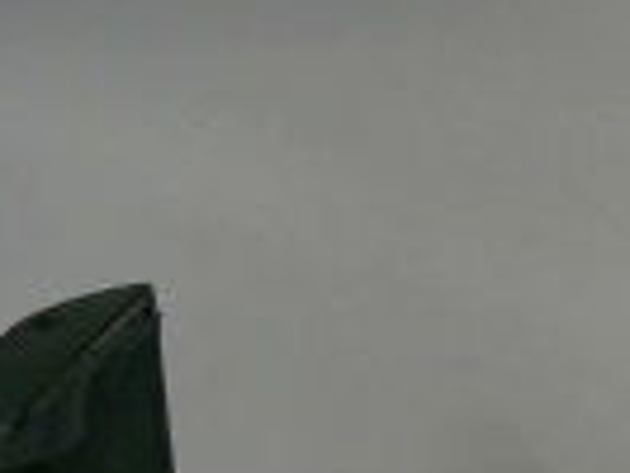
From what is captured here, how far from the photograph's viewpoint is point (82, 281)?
0.530 feet

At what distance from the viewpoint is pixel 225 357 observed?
0.15 m

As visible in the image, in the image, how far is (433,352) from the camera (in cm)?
14.9

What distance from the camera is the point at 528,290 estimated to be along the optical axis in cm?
15.5

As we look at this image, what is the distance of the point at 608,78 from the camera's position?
0.18 m

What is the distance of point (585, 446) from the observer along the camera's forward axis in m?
0.14

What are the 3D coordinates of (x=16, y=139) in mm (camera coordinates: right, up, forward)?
(-47, 16, 179)

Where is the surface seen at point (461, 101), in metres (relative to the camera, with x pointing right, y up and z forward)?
(0.026, 0.023, 0.178)

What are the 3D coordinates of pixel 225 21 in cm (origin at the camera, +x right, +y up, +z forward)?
(-1.5, 3.9, 19.3)

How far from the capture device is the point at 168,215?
6.60 inches

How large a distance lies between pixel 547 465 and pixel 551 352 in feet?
0.06

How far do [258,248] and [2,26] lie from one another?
68mm

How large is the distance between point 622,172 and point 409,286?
0.04 m

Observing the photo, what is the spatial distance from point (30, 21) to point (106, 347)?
12.1 cm

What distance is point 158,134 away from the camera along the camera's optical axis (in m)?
0.18

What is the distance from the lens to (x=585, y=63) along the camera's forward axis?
183mm

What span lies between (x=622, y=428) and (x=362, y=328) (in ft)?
0.13

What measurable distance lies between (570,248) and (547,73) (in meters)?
0.04
